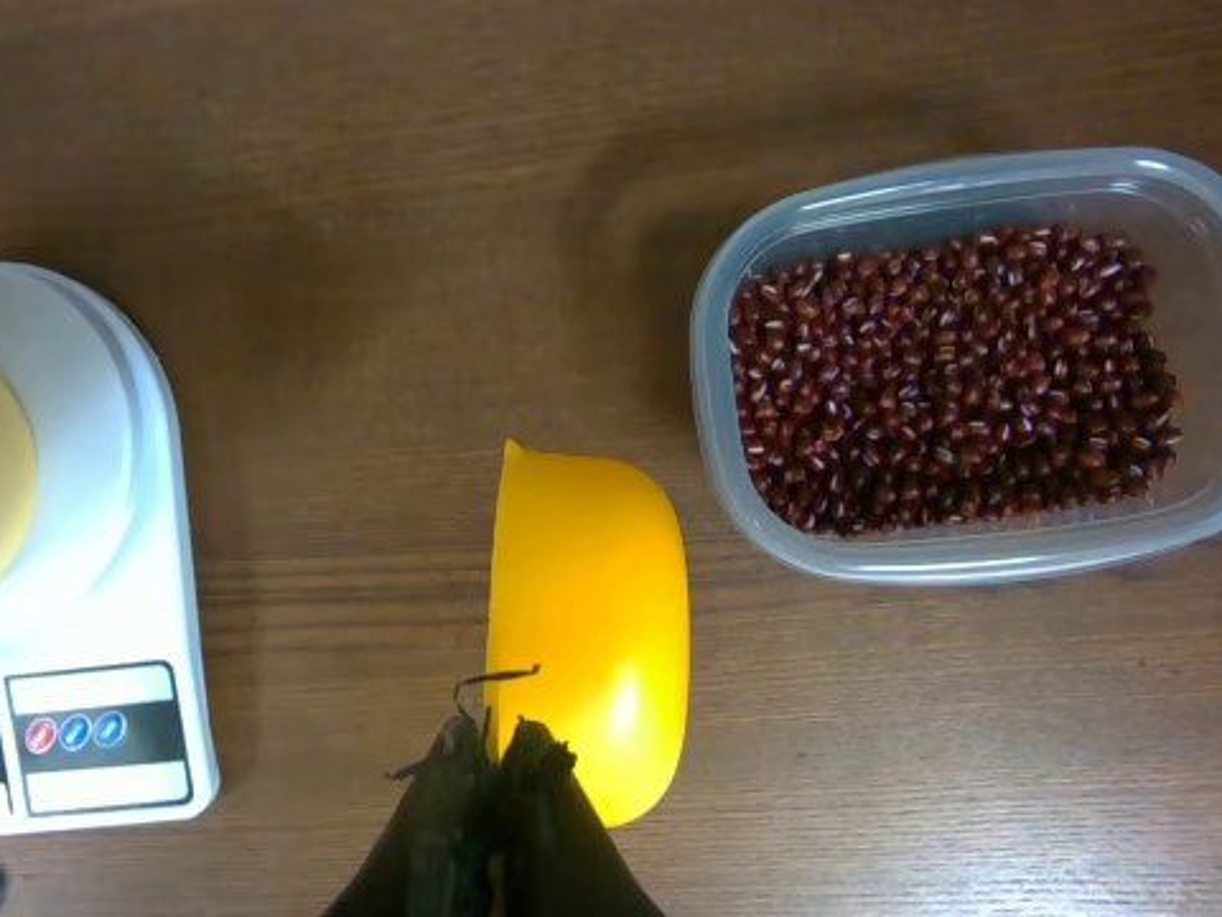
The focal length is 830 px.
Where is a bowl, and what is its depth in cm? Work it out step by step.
Position in the image: (1149, 194)
Opposite edges: (964, 158), (1024, 579)
Span in pixels = √((1024 - 964)² + (579 - 158)²) = 425 px
Physical span ≈ 12.4 cm
Distance from the camera = focal length · physical span / span in pixels = 830 · 12.4 / 425 = 24.2 cm
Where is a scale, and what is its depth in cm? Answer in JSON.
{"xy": [16, 724], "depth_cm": 31.6}
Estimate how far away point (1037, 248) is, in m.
0.263
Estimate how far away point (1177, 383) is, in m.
0.256
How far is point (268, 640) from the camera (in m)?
0.328
